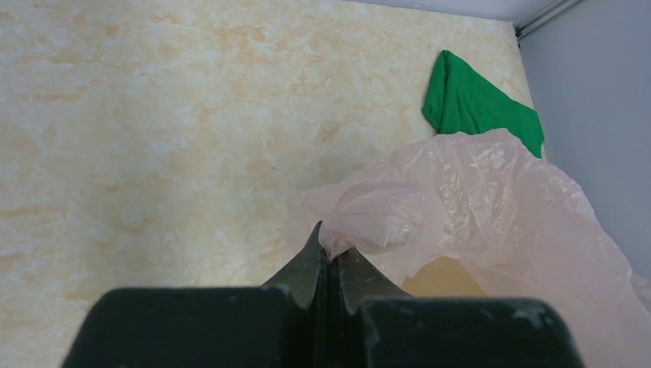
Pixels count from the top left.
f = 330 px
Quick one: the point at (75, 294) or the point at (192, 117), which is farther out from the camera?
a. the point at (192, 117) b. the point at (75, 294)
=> a. the point at (192, 117)
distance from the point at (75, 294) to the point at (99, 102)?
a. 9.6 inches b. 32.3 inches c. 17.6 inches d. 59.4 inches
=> a. 9.6 inches
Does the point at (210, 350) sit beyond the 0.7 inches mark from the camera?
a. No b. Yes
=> b. Yes
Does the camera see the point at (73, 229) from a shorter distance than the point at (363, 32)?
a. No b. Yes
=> b. Yes
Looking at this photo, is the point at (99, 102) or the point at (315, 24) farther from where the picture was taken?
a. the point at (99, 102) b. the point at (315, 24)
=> b. the point at (315, 24)
